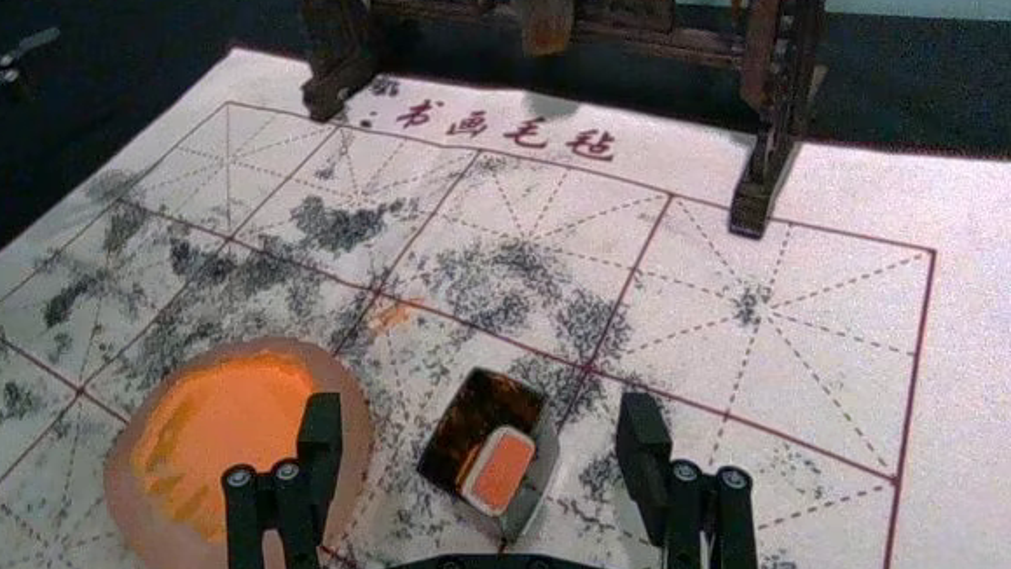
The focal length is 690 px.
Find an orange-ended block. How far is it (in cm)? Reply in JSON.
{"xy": [500, 468], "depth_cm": 16.6}
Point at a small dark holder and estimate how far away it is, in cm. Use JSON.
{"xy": [481, 416], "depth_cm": 20.4}
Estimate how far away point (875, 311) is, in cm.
24.7
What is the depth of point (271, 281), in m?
0.328
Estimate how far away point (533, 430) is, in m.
0.199
